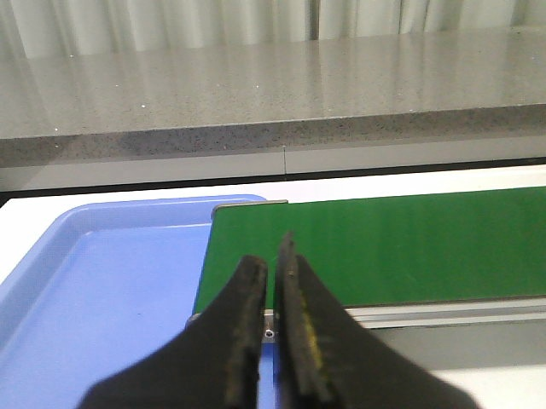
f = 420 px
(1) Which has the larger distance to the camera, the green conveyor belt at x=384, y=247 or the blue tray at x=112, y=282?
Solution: the blue tray
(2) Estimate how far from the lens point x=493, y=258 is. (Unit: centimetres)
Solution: ~33.5 centimetres
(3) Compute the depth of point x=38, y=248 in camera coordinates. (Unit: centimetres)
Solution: ~45.8 centimetres
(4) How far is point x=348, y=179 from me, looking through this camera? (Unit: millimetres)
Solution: ~613 millimetres
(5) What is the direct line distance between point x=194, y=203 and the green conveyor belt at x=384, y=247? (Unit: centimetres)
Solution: ~25.5 centimetres
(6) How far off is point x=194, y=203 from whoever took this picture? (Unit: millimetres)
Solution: ~521 millimetres
